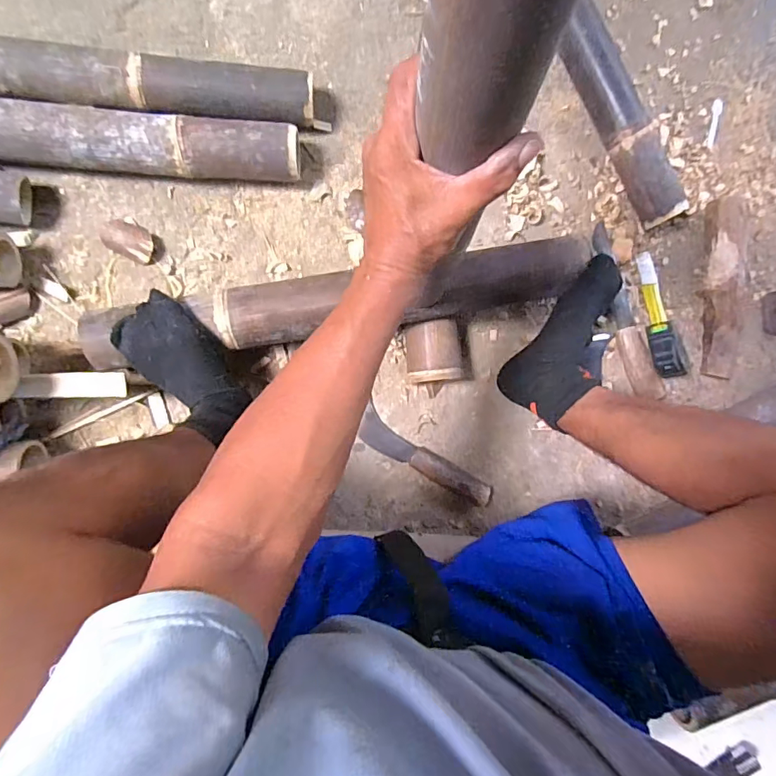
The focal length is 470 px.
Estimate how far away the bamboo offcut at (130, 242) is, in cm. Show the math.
Edges: (101, 227), (155, 253)
Real span ≈ 8.3 cm
Apparent span = √((155 − 101)² + (253 − 227)²) = 60 px
Distance from the camera = focal length × real span ÷ apparent span = 470 × 8.3 ÷ 60 = 65.0 cm
